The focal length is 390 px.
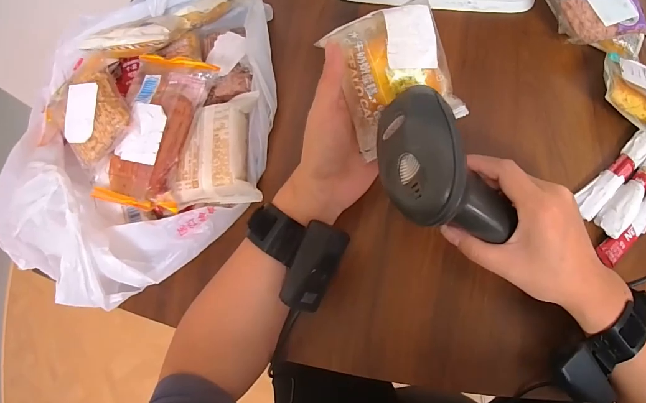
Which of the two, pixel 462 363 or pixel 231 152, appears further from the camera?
pixel 231 152

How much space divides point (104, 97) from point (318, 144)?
0.218 metres

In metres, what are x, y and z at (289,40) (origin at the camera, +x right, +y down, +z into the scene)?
(-0.043, -0.197, 0.440)

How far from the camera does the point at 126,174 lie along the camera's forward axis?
0.341m

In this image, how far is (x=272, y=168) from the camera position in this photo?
395 mm

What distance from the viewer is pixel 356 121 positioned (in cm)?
32.0

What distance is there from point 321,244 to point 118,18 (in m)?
0.445

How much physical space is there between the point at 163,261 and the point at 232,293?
0.099m

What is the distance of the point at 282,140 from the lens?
40.0 cm

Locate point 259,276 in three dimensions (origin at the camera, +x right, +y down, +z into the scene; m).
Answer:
(-0.051, 0.059, 0.302)

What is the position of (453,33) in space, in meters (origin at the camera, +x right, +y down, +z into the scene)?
(0.145, -0.196, 0.393)

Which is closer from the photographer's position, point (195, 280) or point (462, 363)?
point (462, 363)

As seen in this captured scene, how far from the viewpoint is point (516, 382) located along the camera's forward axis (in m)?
0.280

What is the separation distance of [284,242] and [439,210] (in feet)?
0.432

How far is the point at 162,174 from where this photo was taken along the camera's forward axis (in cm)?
34.1

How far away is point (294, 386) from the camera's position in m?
0.467

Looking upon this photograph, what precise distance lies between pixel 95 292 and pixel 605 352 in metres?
0.442

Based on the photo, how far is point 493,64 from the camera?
368 mm

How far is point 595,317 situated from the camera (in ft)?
0.728

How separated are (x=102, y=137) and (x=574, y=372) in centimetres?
44.1
